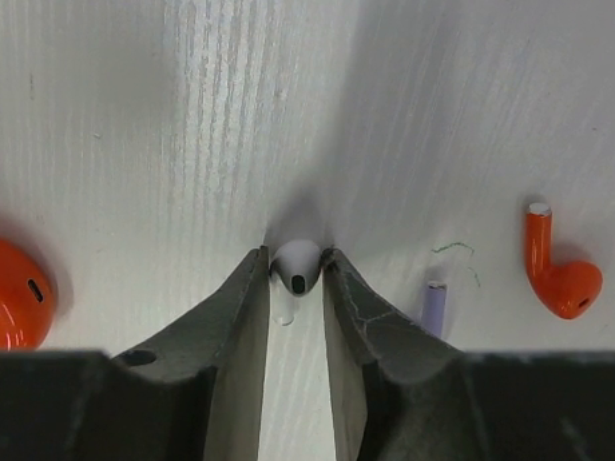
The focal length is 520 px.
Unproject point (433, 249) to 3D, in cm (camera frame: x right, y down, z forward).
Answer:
(3.5, 0.5, 14.5)

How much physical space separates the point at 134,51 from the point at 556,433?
0.127m

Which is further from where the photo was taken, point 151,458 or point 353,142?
point 353,142

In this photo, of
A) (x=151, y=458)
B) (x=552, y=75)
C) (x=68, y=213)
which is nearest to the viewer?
(x=151, y=458)

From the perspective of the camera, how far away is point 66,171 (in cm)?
15.0

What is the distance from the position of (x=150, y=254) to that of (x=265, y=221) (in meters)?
0.040

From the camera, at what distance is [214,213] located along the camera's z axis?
150 millimetres

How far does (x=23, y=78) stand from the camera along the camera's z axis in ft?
0.449

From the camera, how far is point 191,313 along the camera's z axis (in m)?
0.097

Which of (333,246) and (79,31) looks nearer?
(79,31)

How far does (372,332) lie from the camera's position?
0.088 m

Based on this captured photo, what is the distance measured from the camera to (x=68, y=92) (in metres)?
0.137

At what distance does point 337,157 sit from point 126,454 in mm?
106

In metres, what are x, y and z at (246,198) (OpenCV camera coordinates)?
(-0.017, -0.009, 0.146)

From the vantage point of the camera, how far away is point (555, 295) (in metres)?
0.137

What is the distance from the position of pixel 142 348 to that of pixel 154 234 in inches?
3.19

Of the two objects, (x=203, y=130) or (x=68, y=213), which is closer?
(x=203, y=130)

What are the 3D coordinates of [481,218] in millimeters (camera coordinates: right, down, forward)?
(46, -3, 138)

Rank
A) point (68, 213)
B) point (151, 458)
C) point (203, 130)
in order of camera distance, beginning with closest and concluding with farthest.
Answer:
point (151, 458) → point (203, 130) → point (68, 213)

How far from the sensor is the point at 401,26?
116mm

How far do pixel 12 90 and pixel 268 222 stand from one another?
79 mm

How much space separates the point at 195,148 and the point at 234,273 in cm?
3.9

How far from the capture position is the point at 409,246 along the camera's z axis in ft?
0.478
